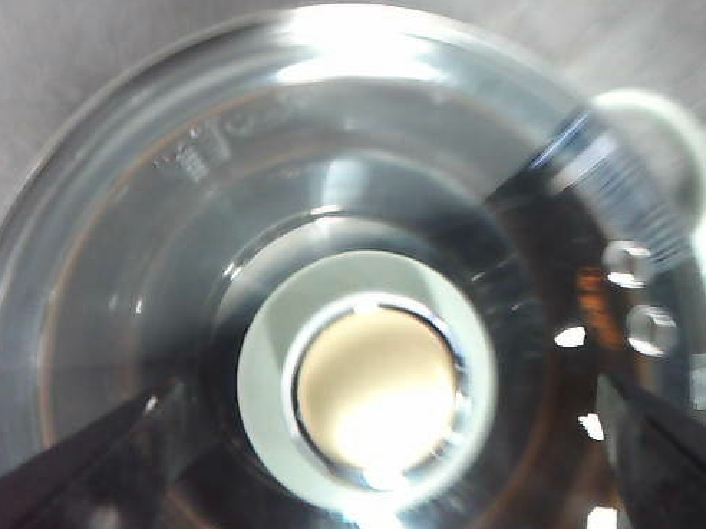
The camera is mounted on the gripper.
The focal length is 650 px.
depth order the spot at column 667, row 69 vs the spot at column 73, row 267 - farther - the spot at column 667, row 69
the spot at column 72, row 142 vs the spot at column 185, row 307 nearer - the spot at column 72, row 142
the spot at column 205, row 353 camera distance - 308 mm
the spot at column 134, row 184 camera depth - 233 mm
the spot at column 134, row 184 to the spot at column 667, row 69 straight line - 315 mm
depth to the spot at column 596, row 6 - 378 mm
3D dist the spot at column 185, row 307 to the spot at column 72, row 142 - 106 mm
